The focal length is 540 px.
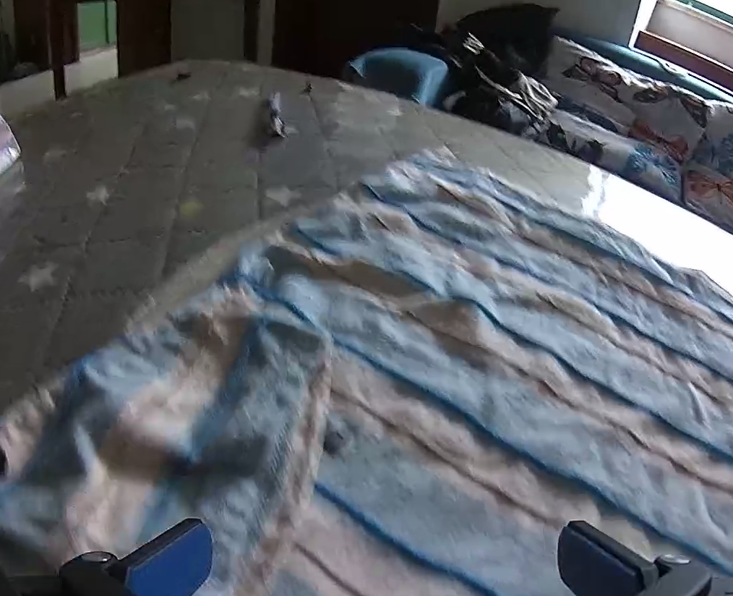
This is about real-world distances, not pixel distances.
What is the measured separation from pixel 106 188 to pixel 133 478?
0.862ft

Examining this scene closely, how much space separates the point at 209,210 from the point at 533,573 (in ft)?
0.901

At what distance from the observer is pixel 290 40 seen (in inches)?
100.37

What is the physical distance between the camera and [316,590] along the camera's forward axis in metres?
0.143

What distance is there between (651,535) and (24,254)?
0.357 m

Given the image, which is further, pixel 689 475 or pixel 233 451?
pixel 689 475

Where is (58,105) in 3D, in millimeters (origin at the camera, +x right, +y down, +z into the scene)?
(-359, -244, 532)

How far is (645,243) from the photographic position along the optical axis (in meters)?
0.373

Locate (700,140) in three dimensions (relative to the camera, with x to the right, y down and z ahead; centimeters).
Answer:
(106.1, -56.2, 144.8)

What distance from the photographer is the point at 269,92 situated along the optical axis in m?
0.561

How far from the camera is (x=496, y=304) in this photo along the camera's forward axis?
0.275 metres

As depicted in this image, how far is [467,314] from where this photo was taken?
0.262 meters

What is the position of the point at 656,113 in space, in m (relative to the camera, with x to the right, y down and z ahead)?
(0.921, -0.641, 1.496)

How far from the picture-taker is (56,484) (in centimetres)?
14.6

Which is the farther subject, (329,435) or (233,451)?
(329,435)

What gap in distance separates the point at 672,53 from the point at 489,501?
2250mm

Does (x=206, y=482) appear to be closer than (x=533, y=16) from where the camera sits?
Yes

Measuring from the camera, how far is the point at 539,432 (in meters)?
0.208

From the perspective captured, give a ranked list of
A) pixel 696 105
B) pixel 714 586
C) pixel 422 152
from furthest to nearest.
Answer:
1. pixel 696 105
2. pixel 422 152
3. pixel 714 586

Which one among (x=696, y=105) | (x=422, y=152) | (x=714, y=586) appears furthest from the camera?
(x=696, y=105)

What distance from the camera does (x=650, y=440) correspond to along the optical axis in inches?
8.26

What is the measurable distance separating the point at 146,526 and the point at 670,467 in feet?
0.684

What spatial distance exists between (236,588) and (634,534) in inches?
5.70
